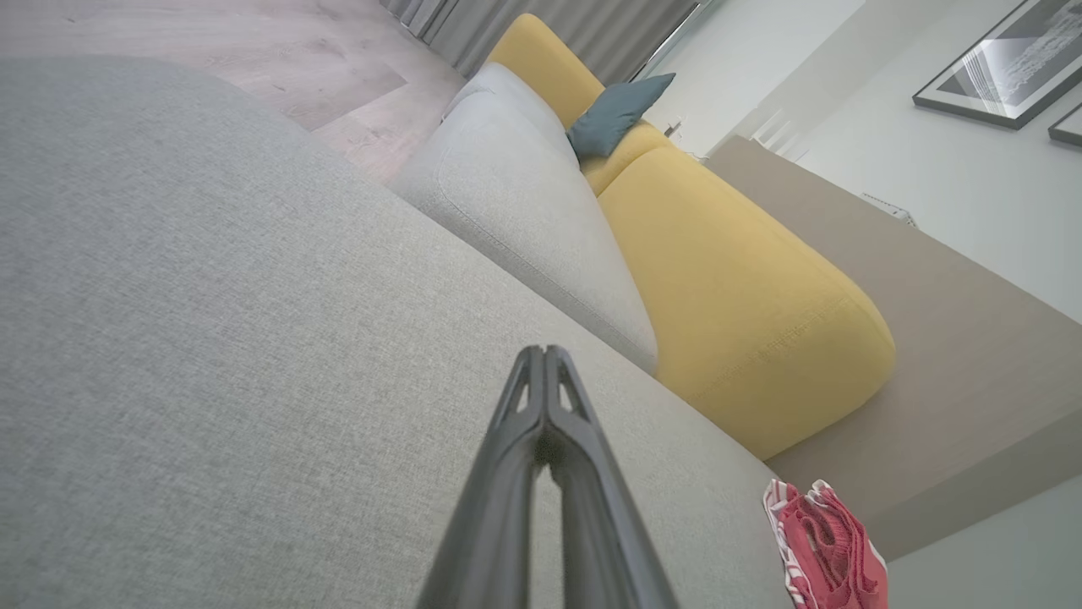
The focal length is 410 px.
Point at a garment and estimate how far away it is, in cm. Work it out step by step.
Pixel: (823, 550)
Edge pixels: (783, 557), (867, 534)
Size in pixels = sqrt((867 - 783)^2 + (557 - 534)^2) = 87 px
True size: about 8.7 cm
Depth = focal length * true size / size in pixels = 410 * 8.7 / 87 = 41.0 cm
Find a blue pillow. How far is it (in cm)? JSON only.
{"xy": [617, 115], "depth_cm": 177.0}
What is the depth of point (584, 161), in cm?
193.4
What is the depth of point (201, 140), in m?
0.269
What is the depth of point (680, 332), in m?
0.876
